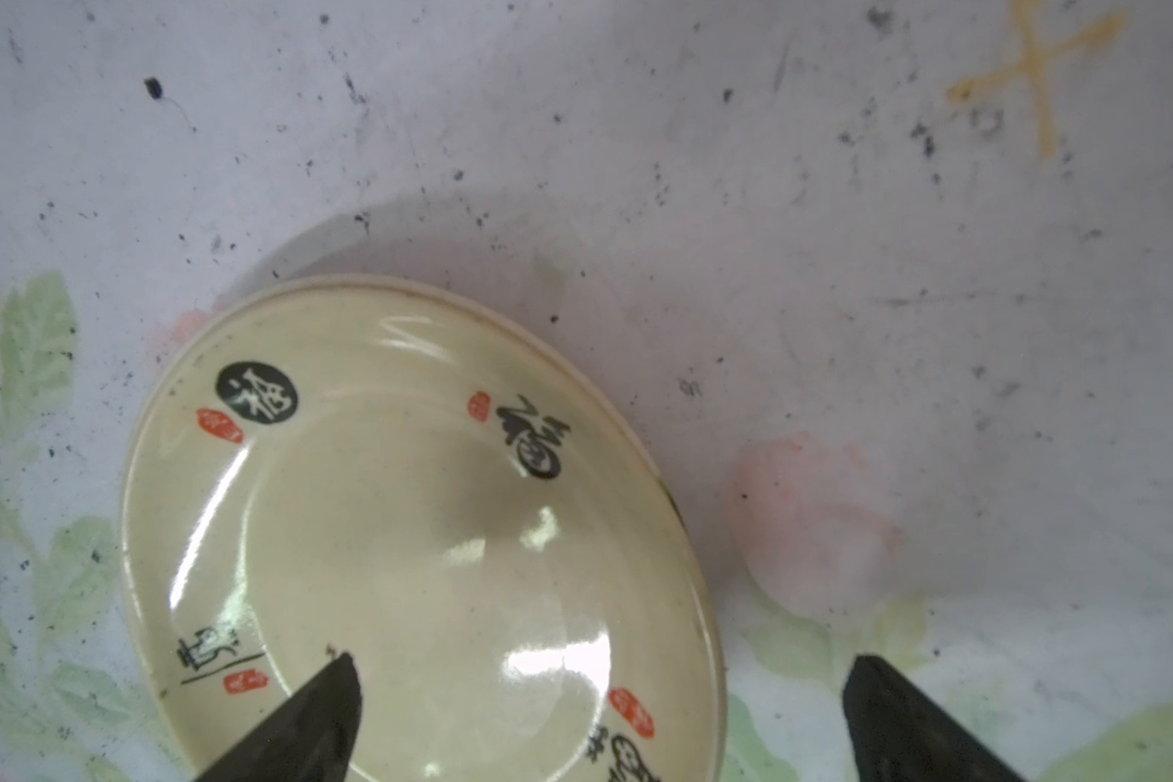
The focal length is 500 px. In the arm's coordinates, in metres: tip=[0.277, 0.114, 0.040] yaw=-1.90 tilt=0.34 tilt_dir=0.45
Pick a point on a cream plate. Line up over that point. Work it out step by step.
Cream plate: pixel (408, 547)
Spot straight below the gripper: (617, 623)
Offset right in the picture ~ -0.055 m
Offset up in the picture ~ 0.009 m
Picture right, in the arm's axes = (cos(yaw), sin(yaw)) = (cos(-1.90), sin(-1.90)) = (-0.323, -0.946)
Picture up, in the arm's axes = (-sin(yaw), cos(yaw)) = (0.946, -0.323)
Move = offset right * picture right + offset up * picture up = -0.055 * (-0.323, -0.946) + 0.009 * (0.946, -0.323) = (0.026, 0.049) m
Target = tip + move = (0.277, 0.114) + (0.026, 0.049) = (0.303, 0.163) m
Distance to move = sqrt(0.026**2 + 0.049**2) = 0.055 m
Lined up already (within 0.02 m)? 0.055 >= 0.02, so no
